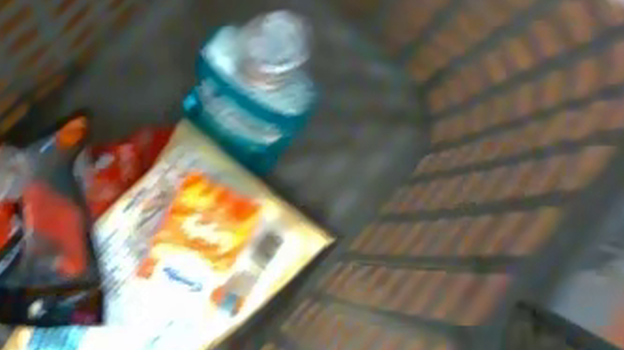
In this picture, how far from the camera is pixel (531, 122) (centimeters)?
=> 35.9 cm.
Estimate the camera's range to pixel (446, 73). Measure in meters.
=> 0.450 m.
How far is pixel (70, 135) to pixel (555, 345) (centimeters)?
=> 32.3 cm.
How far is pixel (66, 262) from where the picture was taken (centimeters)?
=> 35.6 cm.
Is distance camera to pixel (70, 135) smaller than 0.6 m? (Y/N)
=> Y.
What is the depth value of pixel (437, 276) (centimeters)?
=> 29.7 cm.
